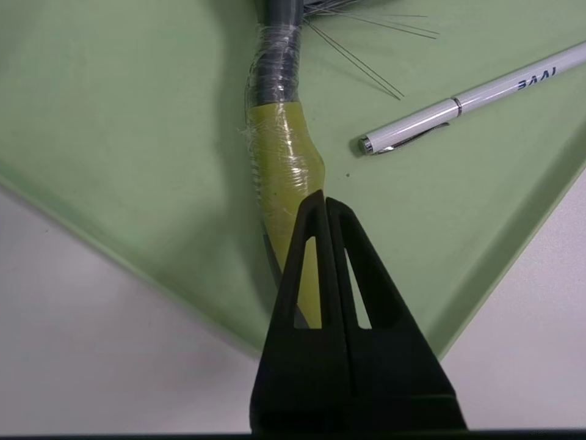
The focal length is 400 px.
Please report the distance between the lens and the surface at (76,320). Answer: roughly 17.4cm
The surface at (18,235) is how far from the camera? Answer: roughly 16.7cm
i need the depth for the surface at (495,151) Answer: roughly 18.7cm
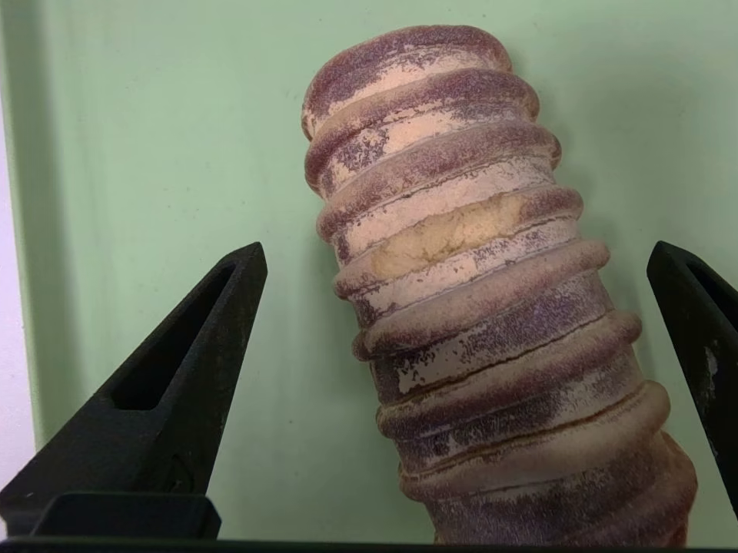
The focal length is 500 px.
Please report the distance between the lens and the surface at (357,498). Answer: roughly 14.6cm
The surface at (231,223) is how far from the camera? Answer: roughly 16.1cm
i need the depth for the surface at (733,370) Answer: roughly 7.8cm
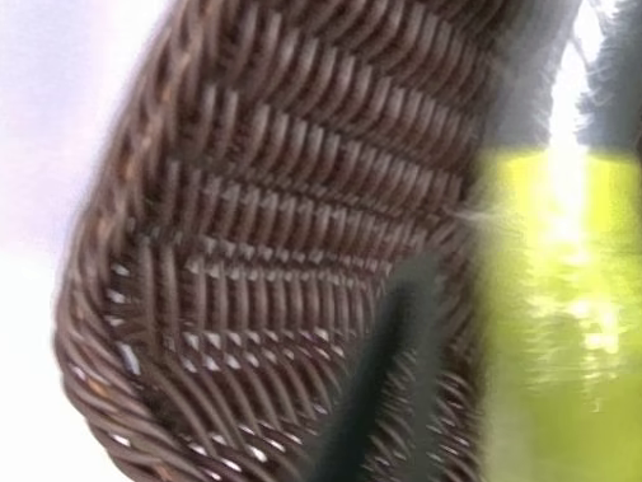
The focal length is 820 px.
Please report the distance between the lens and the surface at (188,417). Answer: roughly 19.6cm
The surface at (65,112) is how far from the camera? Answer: roughly 33.2cm
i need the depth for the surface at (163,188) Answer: roughly 19.7cm
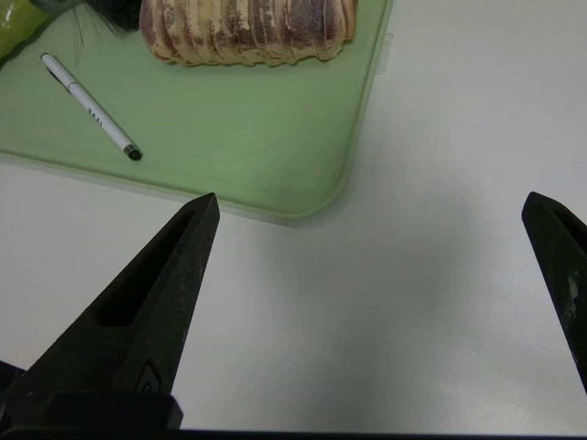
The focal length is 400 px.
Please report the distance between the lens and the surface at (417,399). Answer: roughly 20.7cm
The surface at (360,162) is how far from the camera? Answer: roughly 24.7cm
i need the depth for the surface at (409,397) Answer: roughly 20.8cm
